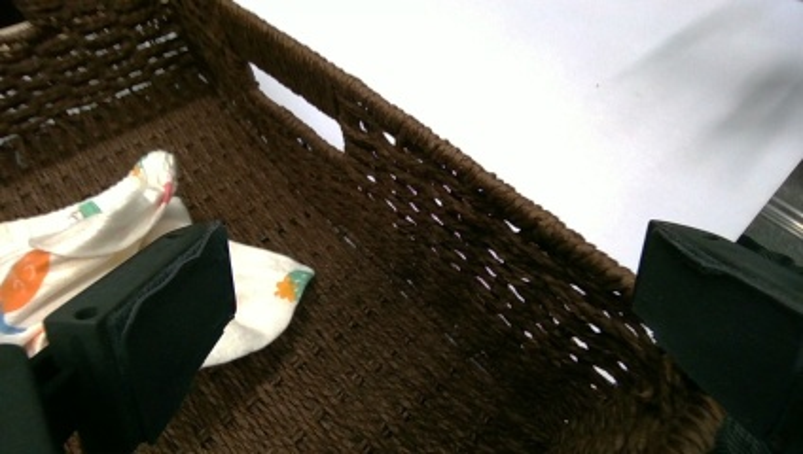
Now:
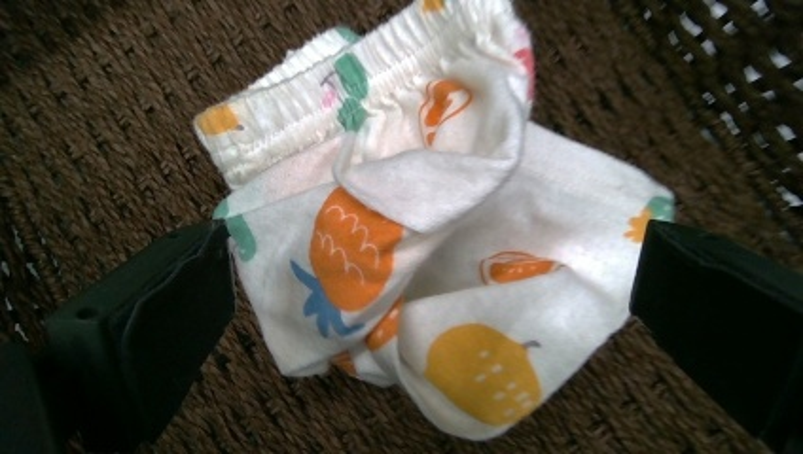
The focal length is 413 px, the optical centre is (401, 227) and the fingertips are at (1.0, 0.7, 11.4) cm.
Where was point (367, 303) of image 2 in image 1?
[24, 304]
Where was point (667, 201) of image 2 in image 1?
[305, 272]
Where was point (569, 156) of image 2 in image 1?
[246, 253]
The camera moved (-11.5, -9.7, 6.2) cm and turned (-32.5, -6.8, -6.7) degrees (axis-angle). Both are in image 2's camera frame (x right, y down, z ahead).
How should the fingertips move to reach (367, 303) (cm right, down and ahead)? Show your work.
Match in image 1: (24, 304)
Lens distortion: small
Without the rotation = (24, 304) rotated by (32.5, 6.8, 6.7) degrees = (86, 22)
Parallax in x = 86 - 367 = -281 px
Pixels from centre = 86 - 401 = -315 px
Depth = (focal length * move right - pixels from centre * move ahead) / parallax = (413 * (-11.5) - (-315) * 6.2) / (-281) = (-4749.5 - (-1953)) / (-281) = -2796.5 / (-281) = 10.0 cm
Right of the camera = (x - centre x) * depth / focal length = (367 - 401) * 10.0 / 413 = -0.8 cm
Down from the camera = (y - centre y) * depth / focal length = (303 - 227) * 10.0 / 413 = 1.8 cm
Offset = (right, down, depth) - fingertips = (-0.8, 1.8, 10.0) - (1.0, 0.7, 11.4) = (-1.8, 1.1, -1.4) cm
Is that point where the fingertips would close? yes
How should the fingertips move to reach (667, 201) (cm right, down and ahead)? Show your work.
Match in image 1: (305, 272)
Lens distortion: small
Without the rotation = (305, 272) rotated by (32.5, 6.8, 6.7) degrees = (359, 15)
Parallax in x = 359 - 667 = -308 px
Pixels from centre = 359 - 401 = -42 px
Depth = (focal length * move right - pixels from centre * move ahead) / parallax = (413 * (-11.5) - (-42) * 6.2) / (-308) = (-4749.5 - (-260.4)) / (-308) = -4489.1 / (-308) = 14.6 cm
Right of the camera = (x - centre x) * depth / focal length = (667 - 401) * 14.6 / 413 = 9.4 cm
Down from the camera = (y - centre y) * depth / focal length = (201 - 227) * 14.6 / 413 = -0.9 cm
Offset = (right, down, depth) - fingertips = (9.4, -0.9, 14.6) - (1.0, 0.7, 11.4) = (8.4, -1.6, 3.2) cm
Is that point where the fingertips would close? no
